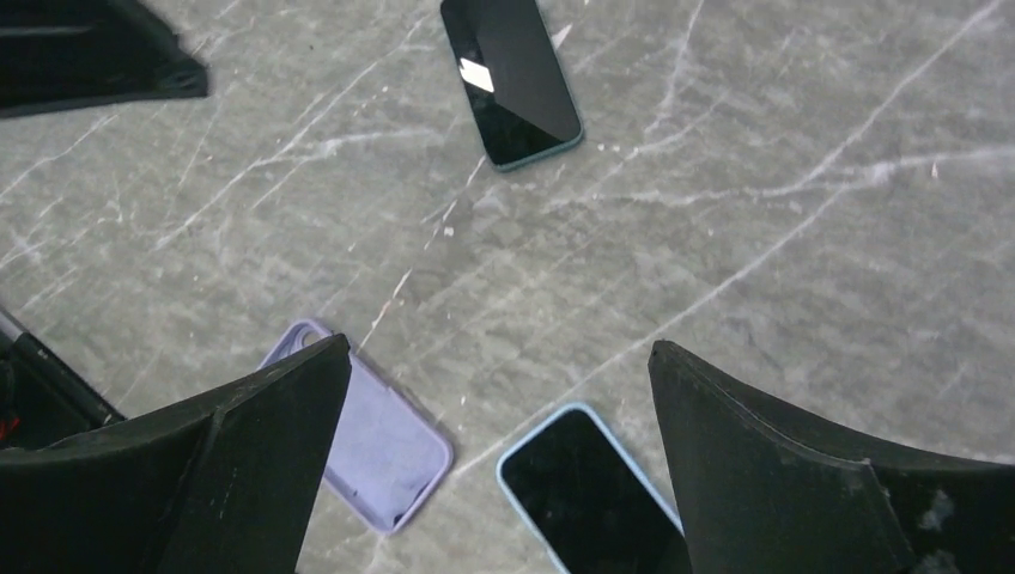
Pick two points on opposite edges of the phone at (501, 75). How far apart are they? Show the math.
Real size ≈ 7.1 cm
Endpoints: (464, 89), (557, 56)
Apparent size = √((557 - 464)² + (89 - 56)²) = 99 px
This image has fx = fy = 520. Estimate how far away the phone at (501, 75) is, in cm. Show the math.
Depth = focal length × real size / apparent size = 520 × 7.1 / 99 = 37.3 cm
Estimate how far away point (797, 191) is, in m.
0.334
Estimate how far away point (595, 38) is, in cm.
37.6
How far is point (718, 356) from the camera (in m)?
0.327
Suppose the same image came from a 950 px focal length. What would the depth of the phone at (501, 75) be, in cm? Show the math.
Depth = focal length × real size / apparent size = 950 × 7.1 / 99 = 68.1 cm
